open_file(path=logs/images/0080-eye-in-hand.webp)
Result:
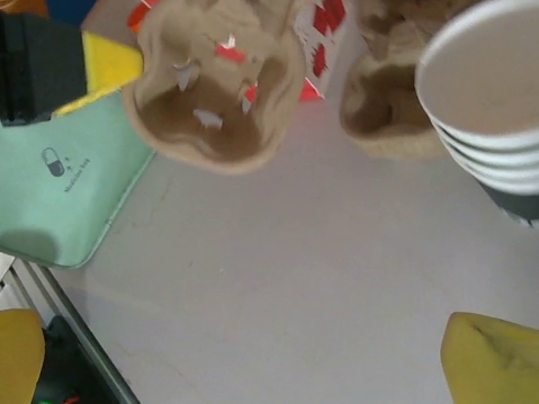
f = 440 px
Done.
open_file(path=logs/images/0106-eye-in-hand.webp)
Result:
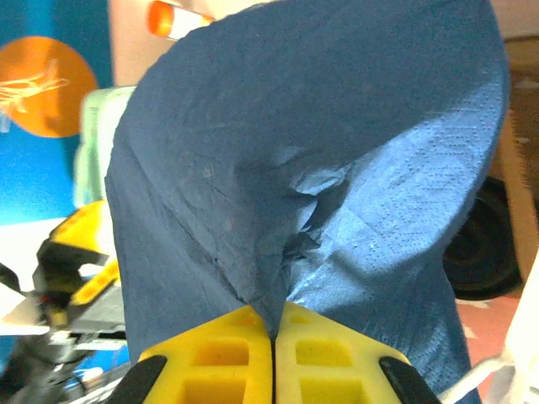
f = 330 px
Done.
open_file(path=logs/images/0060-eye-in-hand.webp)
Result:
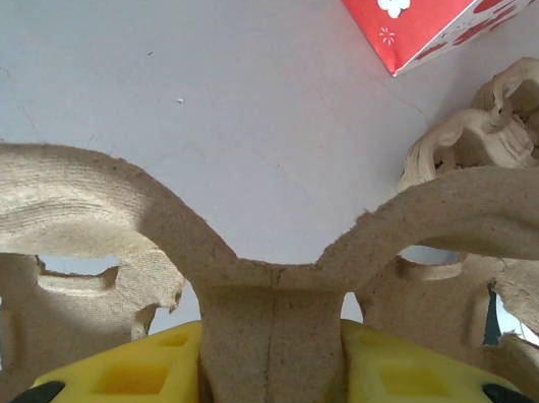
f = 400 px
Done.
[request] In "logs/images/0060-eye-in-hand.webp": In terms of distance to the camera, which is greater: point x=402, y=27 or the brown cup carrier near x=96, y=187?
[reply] Point x=402, y=27 is more distant.
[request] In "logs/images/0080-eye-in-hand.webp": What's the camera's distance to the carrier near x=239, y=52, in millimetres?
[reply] That's 288 mm.
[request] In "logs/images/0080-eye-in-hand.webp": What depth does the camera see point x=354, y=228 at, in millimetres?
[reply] Close to 414 mm.
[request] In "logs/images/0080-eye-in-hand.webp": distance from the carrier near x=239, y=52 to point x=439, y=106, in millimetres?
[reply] Around 131 mm, point to point.
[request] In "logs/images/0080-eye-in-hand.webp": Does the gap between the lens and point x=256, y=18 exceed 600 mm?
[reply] No
